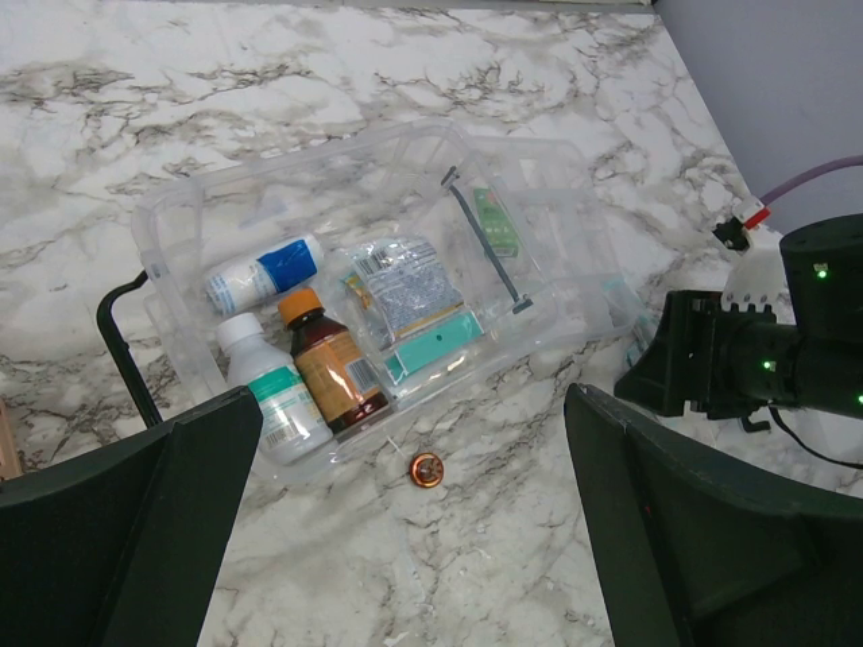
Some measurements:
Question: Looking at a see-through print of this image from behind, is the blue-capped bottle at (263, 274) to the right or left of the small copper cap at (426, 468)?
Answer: Right.

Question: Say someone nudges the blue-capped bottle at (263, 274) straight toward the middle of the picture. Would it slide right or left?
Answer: Right.

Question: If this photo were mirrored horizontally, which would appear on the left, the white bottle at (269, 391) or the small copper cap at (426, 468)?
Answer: The small copper cap.

